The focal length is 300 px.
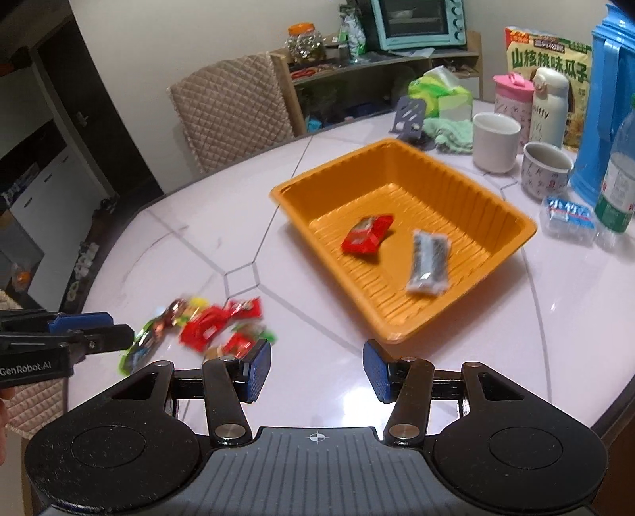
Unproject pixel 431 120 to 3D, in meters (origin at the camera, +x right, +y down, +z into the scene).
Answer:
(0.229, -0.308, 0.507)

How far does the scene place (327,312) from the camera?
1.096ft

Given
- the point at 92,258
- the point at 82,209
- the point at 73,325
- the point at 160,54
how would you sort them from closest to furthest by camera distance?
the point at 73,325
the point at 160,54
the point at 92,258
the point at 82,209

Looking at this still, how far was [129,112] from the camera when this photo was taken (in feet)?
3.449

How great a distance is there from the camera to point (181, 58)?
3.155 feet

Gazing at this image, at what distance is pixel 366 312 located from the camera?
24.5 centimetres

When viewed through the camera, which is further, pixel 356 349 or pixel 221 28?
pixel 221 28

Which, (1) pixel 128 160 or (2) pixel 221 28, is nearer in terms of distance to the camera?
(2) pixel 221 28

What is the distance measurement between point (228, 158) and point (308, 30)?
659 mm

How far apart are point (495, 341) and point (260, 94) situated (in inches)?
45.84

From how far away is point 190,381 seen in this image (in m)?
0.085

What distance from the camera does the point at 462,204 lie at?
0.339m

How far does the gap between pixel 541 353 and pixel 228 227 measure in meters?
0.483

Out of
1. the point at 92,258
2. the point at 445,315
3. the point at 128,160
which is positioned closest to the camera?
the point at 445,315

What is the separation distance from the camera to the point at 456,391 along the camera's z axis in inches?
3.23

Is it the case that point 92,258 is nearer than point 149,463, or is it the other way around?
point 149,463

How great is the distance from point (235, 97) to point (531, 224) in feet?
3.717

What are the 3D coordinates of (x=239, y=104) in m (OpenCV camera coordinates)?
(-0.314, -0.679, 1.024)

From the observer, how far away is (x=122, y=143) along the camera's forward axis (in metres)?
2.247

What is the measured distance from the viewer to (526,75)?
1.276 ft

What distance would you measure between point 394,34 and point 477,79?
44.7cm

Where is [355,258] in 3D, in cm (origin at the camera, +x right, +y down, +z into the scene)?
(4.8, -1.9, 36.8)

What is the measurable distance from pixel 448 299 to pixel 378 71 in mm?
1455
